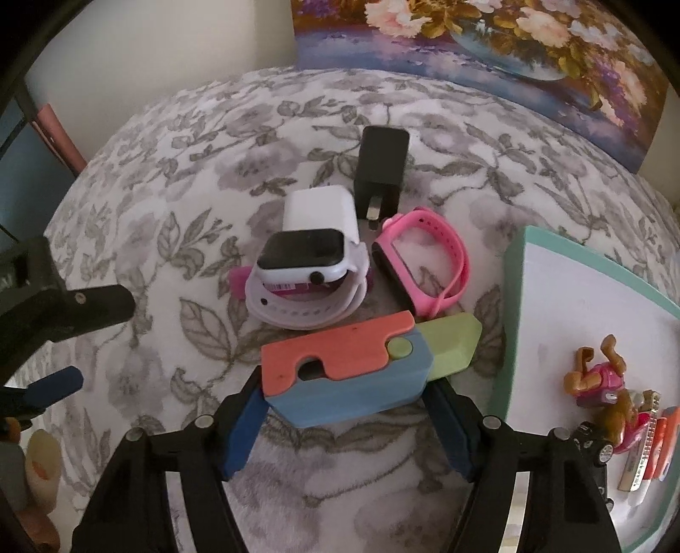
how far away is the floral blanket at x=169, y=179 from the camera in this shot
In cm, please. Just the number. 21.0
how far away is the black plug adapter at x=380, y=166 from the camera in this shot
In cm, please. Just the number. 13.3
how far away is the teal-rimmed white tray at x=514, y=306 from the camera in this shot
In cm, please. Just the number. 11.1
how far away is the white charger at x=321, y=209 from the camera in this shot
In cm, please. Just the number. 13.7
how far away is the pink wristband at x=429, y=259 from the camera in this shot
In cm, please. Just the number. 14.9
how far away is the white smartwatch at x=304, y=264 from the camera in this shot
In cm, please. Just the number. 10.0
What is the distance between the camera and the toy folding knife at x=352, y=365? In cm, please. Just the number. 8.9
